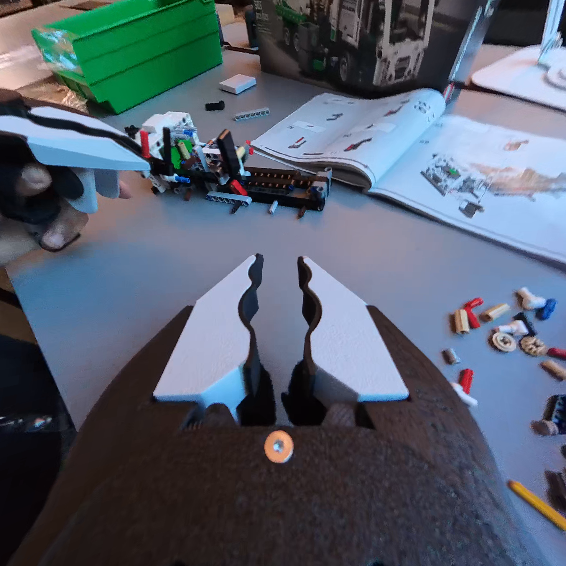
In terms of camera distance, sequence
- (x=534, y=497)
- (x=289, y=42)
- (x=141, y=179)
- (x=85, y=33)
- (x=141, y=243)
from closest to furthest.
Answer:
(x=534, y=497) → (x=141, y=243) → (x=141, y=179) → (x=289, y=42) → (x=85, y=33)

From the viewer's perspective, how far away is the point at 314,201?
0.24 meters

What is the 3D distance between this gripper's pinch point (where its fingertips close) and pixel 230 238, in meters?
0.11

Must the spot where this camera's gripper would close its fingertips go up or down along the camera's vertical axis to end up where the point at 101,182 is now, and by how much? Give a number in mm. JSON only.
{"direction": "up", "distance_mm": 70}

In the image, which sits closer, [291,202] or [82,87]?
[291,202]

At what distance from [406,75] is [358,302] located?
14.71 inches

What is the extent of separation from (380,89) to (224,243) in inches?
12.85

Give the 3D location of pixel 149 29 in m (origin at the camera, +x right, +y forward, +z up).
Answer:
(-0.227, 0.403, 0.431)

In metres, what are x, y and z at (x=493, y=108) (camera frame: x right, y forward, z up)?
(0.272, 0.306, 0.225)

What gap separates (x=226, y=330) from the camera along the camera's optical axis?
83 millimetres

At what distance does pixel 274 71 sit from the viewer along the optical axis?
45.1 cm

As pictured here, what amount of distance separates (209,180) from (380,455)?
0.27 meters

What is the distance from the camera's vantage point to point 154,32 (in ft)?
1.35

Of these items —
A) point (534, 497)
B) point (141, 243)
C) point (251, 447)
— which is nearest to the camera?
point (251, 447)

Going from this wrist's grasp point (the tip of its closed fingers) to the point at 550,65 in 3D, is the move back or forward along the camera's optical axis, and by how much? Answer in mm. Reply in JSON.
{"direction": "forward", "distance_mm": 180}

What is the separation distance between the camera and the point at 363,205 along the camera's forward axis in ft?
0.80

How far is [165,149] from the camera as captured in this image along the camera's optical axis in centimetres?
16.6

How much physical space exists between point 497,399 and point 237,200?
267 mm

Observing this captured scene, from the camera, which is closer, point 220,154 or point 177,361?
point 177,361

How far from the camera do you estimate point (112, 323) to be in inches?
8.01

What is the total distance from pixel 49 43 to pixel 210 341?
638 millimetres

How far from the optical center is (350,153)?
0.25 m

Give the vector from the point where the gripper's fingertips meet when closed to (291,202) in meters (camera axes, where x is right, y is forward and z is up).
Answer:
(0.010, 0.096, 0.070)

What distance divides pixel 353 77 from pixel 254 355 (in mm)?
450

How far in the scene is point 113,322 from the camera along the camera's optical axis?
204mm

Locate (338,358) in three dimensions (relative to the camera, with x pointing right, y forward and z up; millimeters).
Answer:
(17, 73, -23)

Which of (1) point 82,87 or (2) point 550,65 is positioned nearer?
(2) point 550,65
